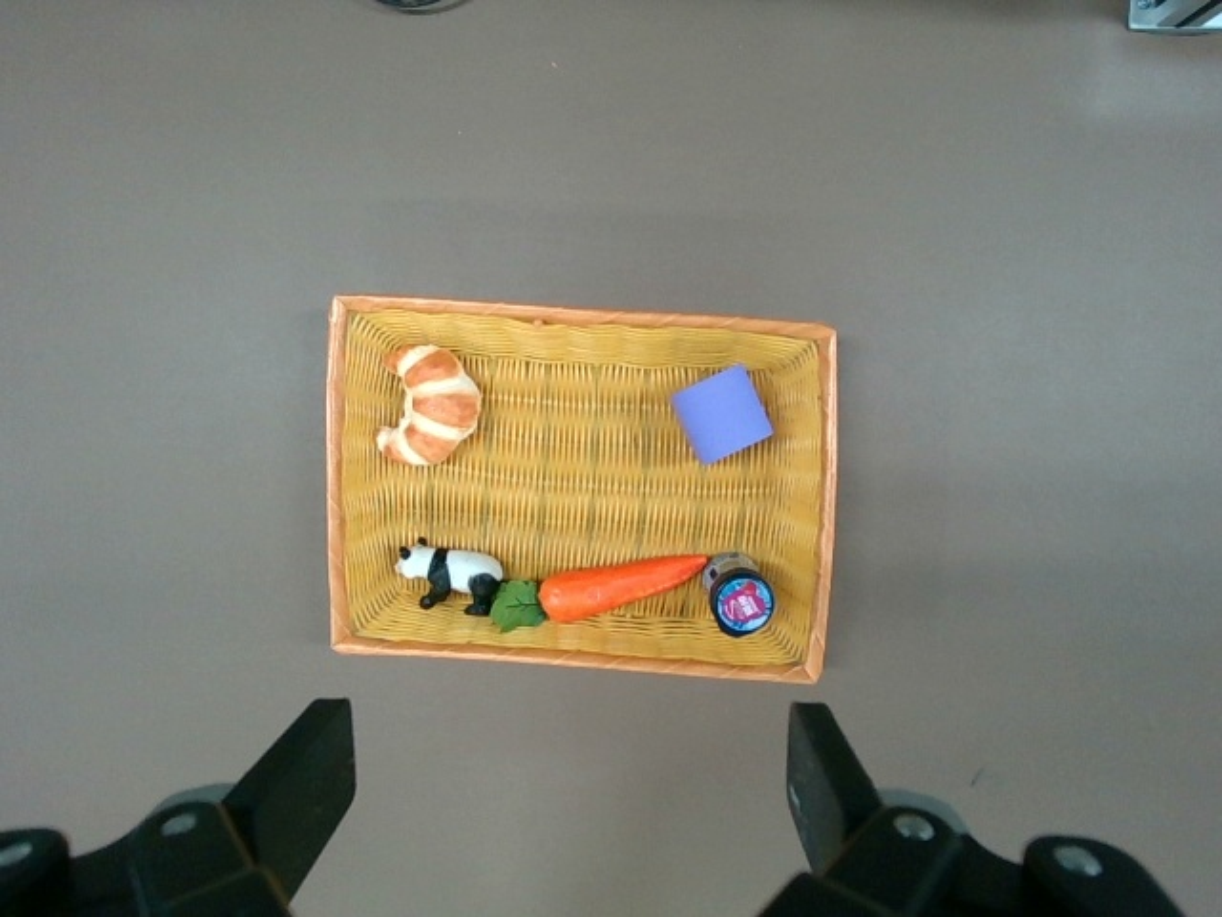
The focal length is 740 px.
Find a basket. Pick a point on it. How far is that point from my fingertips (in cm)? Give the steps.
Where the fingertips would meet: pixel (570, 746), depth ≈ 16.4 cm
Basket: pixel (579, 472), depth ≈ 64.0 cm
Forward = object depth - fingertip depth = 64.0 - 16.4 = 47.6 cm
Right of the fingertips ≈ -2.2 cm
Down from the fingertips ≈ -5.7 cm
Distance = sqrt(forward^2 + right^2 + down^2) = sqrt(47.6^2 + (-2.2)^2 + (-5.7)^2) = 48.0 cm
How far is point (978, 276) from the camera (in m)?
0.629
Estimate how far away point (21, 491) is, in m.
0.650
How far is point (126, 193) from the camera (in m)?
0.633
